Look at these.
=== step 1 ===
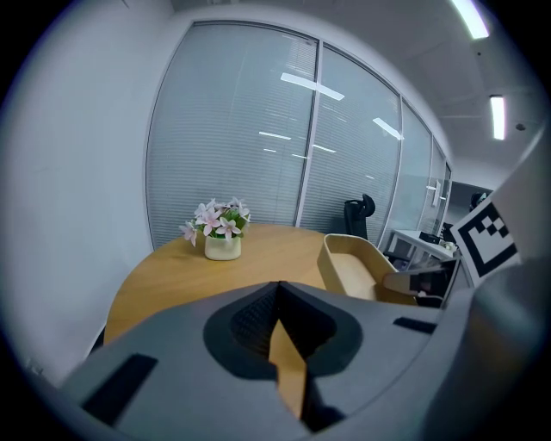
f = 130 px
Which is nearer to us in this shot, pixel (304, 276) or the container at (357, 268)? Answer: the container at (357, 268)
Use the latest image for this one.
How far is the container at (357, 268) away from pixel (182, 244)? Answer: about 21.9 inches
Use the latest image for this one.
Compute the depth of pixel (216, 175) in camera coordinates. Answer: about 28.3 inches
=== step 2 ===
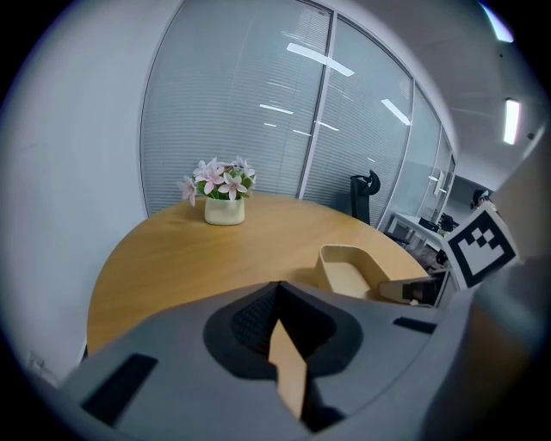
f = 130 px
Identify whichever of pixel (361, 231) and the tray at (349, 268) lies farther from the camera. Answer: pixel (361, 231)
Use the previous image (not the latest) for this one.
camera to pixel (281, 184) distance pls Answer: about 32.6 inches
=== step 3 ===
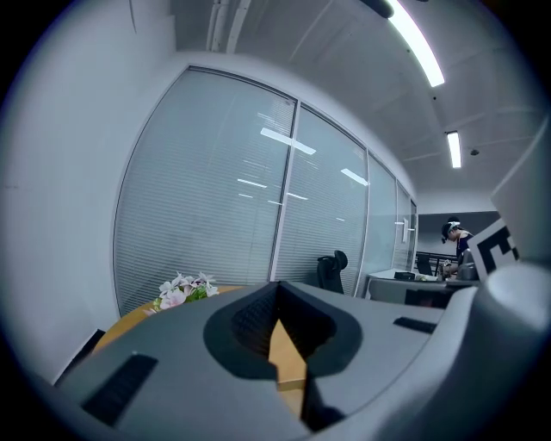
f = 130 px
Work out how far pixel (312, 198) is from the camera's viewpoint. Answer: about 39.2 inches
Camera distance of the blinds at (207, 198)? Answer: about 27.8 inches
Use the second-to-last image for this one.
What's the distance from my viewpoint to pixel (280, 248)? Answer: about 12.3 inches
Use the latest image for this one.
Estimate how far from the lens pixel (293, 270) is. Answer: about 36.8 inches
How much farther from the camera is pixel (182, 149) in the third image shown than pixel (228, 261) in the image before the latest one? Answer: 15.4 inches
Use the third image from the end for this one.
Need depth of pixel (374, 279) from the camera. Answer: about 7.4 inches
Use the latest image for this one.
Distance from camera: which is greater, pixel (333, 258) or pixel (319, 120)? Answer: pixel (319, 120)
